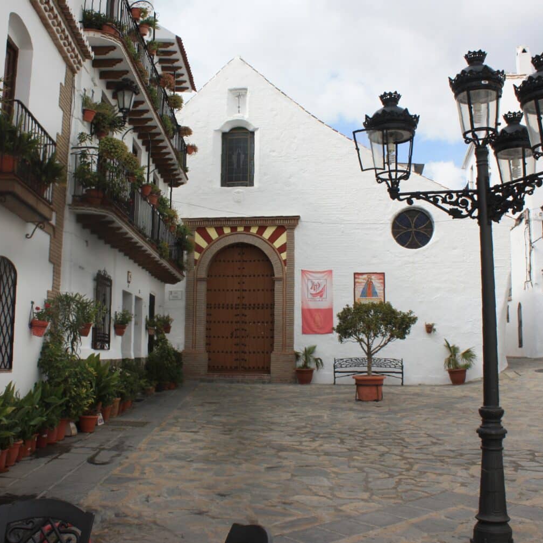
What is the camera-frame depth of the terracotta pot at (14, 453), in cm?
716.4
